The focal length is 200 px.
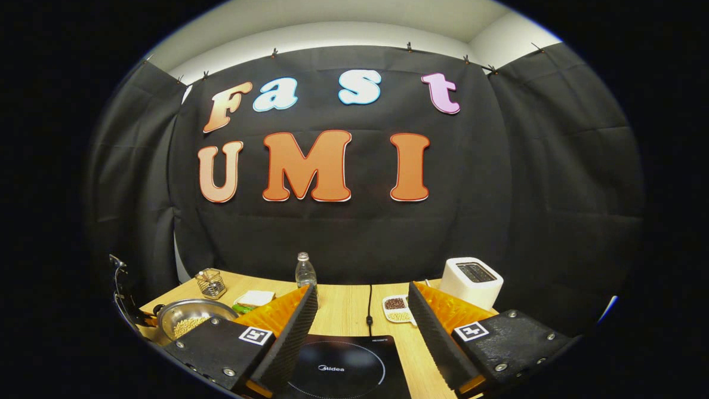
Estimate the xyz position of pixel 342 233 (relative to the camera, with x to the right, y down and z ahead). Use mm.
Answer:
(-49, 155, 749)

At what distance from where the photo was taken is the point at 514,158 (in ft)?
2.281

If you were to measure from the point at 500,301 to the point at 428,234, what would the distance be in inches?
24.93

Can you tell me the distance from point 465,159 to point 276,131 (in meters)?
0.850

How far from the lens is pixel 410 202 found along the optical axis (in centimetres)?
74.5

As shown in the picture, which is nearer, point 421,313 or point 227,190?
point 421,313

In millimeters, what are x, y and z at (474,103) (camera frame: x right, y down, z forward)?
(626, -579, 735)

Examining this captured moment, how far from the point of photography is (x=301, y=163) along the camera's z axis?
2.405ft

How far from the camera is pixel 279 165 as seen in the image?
73.2 centimetres

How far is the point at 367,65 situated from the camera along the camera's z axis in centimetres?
73.1

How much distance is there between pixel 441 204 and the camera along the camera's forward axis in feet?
2.448

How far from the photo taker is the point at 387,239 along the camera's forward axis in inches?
29.52

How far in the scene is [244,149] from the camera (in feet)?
2.425

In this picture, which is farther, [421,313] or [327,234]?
[327,234]

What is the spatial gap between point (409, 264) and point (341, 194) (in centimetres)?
44.4

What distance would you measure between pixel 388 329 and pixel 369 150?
2.320 feet

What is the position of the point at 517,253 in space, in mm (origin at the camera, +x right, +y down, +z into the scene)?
(785, 292, 630)

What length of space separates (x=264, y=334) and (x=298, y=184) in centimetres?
71.5

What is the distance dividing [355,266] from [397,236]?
225mm

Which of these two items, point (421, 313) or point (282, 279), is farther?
point (282, 279)

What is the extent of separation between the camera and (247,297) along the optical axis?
493 mm
